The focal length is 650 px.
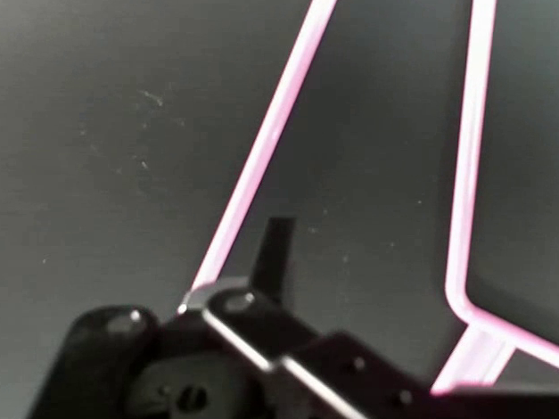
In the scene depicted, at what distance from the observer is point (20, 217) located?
288 millimetres

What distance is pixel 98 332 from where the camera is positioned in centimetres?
11.0

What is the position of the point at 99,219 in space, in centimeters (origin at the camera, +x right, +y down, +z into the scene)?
(-7.3, 0.4, 27.9)

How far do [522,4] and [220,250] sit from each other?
14.9 centimetres

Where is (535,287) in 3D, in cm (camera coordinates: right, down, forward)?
(9.8, 3.0, 24.3)

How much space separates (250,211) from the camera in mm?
262

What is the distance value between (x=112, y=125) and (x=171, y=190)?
34mm

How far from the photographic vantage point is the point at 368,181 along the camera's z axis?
24.6 cm

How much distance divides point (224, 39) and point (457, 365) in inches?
6.14

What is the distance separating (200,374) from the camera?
0.12 m

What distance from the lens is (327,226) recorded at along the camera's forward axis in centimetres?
25.7

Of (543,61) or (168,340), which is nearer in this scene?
(168,340)

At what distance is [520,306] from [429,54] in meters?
0.10

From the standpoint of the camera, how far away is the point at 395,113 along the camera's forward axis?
9.22 inches

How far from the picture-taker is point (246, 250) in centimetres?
27.0

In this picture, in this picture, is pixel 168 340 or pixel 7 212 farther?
pixel 7 212

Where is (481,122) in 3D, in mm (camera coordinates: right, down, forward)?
(72, -31, 225)

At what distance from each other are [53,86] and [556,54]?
0.621 feet

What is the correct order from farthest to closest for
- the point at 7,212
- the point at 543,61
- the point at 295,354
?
the point at 7,212
the point at 543,61
the point at 295,354

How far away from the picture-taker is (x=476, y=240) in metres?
0.24

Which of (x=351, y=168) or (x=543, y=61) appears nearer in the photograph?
(x=543, y=61)

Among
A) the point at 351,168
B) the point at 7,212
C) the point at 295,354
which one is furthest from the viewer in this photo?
the point at 7,212

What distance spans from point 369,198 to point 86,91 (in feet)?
0.39
